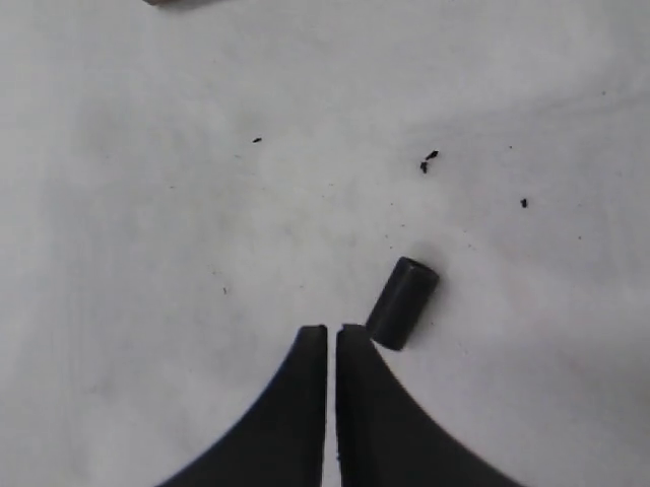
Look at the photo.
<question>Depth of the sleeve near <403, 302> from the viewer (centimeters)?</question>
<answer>19.5 centimeters.</answer>
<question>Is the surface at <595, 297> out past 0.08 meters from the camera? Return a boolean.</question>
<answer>True</answer>
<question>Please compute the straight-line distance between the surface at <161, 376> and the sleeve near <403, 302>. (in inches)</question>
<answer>5.2 inches.</answer>
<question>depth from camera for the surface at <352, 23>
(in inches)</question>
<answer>8.8 inches.</answer>
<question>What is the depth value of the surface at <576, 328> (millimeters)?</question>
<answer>182 millimeters.</answer>
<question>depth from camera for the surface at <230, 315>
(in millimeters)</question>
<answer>236 millimeters.</answer>
